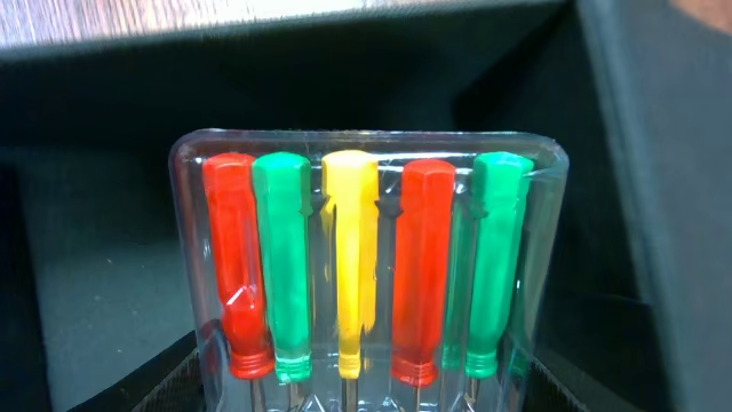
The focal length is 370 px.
**What's the camera's distance to point (41, 364)? Reply in plain English.**
The camera is separated from point (41, 364) by 0.13 metres.

**What's the camera's distance to point (572, 308)? Reply in plain English.**
The camera is separated from point (572, 308) by 0.10 metres.

**What's the camera's distance to point (432, 74)? Reply in plain English.**
The camera is separated from point (432, 74) by 0.11 metres.

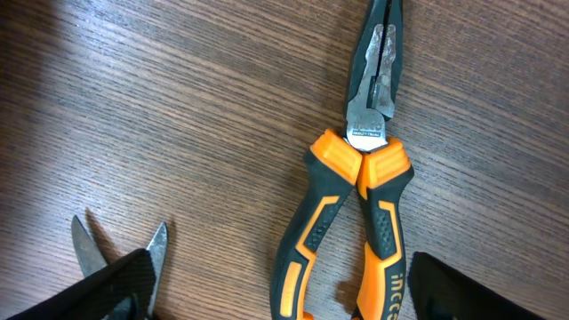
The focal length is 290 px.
**What's the camera's distance to point (396, 185)? Reply in plain English.**
The camera is separated from point (396, 185) by 0.11 metres.

**What's the camera's distance to point (515, 66)? Reply in plain English.**
The camera is separated from point (515, 66) by 0.11 metres.

**What's the camera's distance to point (367, 35)? Reply in plain English.**
The camera is separated from point (367, 35) by 0.10 metres.

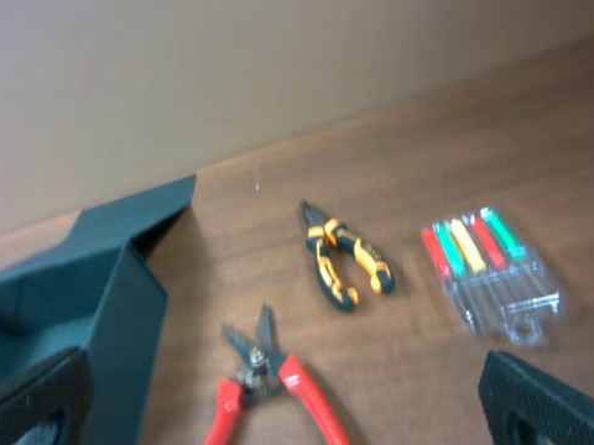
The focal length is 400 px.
**What's the camera's distance to point (350, 153)? Reply in plain English.**
The camera is separated from point (350, 153) by 0.52 metres.

**What's the camera's distance to point (313, 335)? Reply in plain English.**
The camera is separated from point (313, 335) by 0.33 metres.

**What's the camera's distance to point (193, 85)? Reply in plain English.**
The camera is separated from point (193, 85) by 0.55 metres.

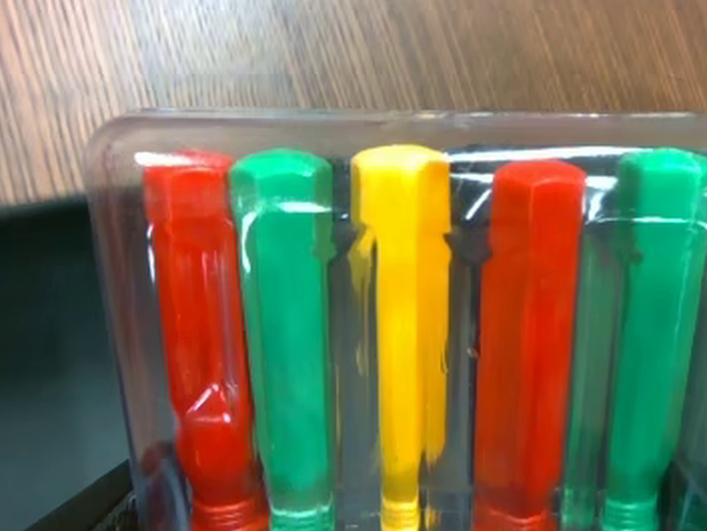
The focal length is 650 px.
**What's the camera's distance to point (369, 175)? Reply in plain English.**
The camera is separated from point (369, 175) by 0.08 metres.

**What's the camera's distance to point (465, 59)? Reply in plain English.**
The camera is separated from point (465, 59) by 0.26 metres.

**What's the camera's distance to point (143, 493)? Reply in plain English.**
The camera is separated from point (143, 493) by 0.08 metres.

